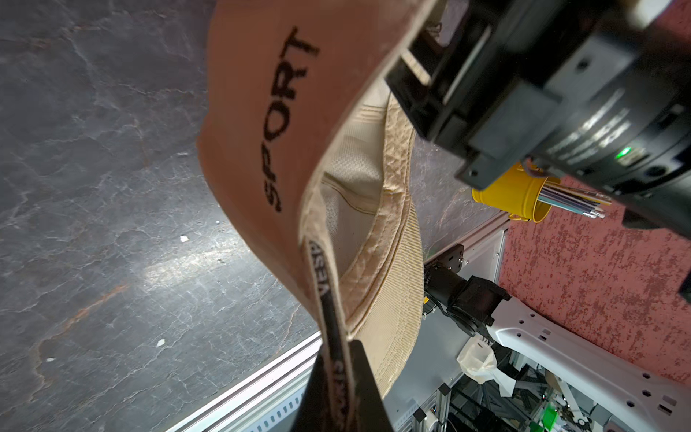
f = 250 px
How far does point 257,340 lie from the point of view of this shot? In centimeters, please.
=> 33.8 cm
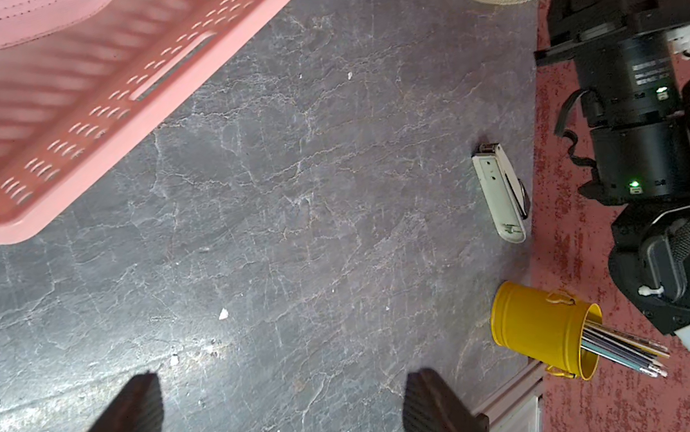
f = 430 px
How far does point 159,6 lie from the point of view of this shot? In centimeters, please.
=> 27.1 cm
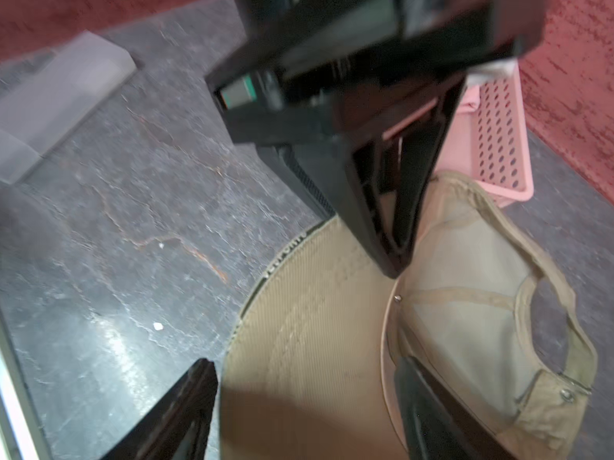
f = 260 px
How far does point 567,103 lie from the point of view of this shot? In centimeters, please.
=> 40.8 cm
